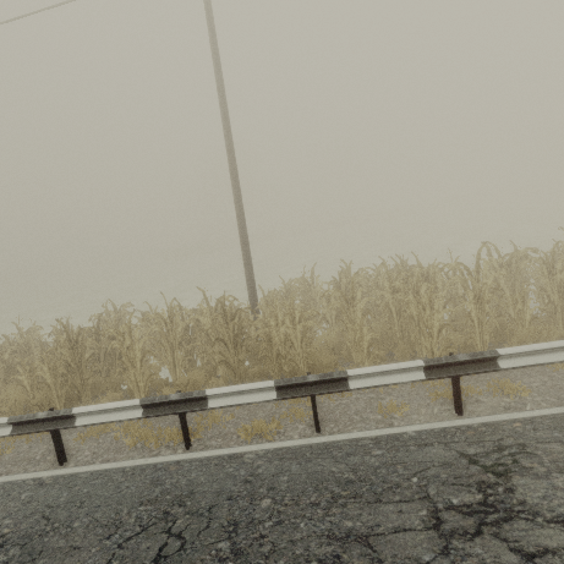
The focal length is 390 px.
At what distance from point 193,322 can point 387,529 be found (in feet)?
22.1

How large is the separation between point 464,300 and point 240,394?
201 inches

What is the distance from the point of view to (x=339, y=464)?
4870mm

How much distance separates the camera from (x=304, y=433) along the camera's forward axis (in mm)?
5944

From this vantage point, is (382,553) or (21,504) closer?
(382,553)

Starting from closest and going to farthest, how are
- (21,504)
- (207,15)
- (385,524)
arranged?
1. (385,524)
2. (21,504)
3. (207,15)

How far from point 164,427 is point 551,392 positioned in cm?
616

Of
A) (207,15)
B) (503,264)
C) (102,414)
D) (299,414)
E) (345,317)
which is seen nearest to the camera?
(102,414)

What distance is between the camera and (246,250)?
1168 cm

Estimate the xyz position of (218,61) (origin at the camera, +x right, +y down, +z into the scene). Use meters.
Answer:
(-1.89, -6.43, 11.22)

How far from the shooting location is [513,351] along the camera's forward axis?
5.52 meters

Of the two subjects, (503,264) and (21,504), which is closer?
(21,504)

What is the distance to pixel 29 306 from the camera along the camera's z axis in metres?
33.0

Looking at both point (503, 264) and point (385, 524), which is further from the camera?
point (503, 264)

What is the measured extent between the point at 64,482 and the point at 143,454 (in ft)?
3.69

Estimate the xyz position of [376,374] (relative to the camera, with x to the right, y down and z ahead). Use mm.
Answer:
(1287, 1296, 5612)

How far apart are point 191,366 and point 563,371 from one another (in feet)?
24.4

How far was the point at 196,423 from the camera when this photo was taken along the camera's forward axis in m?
6.73
